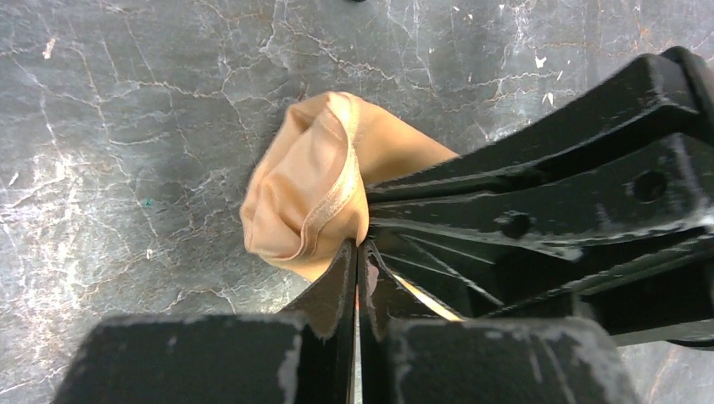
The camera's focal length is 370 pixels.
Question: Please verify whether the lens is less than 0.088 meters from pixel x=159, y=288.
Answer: No

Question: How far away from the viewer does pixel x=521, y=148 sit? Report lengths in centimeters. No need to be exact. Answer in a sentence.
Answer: Pixel x=521, y=148 sits 11 centimeters from the camera.

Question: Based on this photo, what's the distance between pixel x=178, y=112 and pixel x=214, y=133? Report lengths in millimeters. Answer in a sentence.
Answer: The 3D distance between pixel x=178, y=112 and pixel x=214, y=133 comes to 14 millimeters.

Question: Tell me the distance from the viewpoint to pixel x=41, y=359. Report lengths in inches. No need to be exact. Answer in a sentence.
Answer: In this image, the depth of pixel x=41, y=359 is roughly 5 inches.

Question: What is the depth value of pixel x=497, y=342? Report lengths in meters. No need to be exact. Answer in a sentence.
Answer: The z-distance from the camera to pixel x=497, y=342 is 0.03 meters.

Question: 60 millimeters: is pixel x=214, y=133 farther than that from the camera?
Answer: Yes

